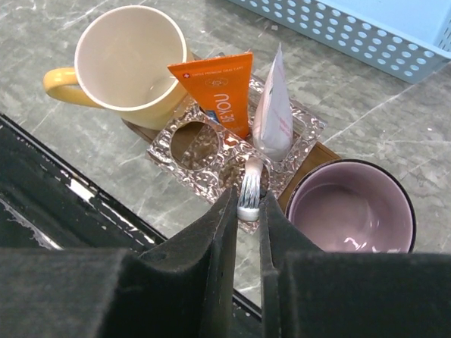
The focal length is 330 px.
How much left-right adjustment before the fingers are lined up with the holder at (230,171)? 0.7 in left
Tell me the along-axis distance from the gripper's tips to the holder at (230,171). 2.5 in
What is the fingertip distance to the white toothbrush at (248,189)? 0.5 in
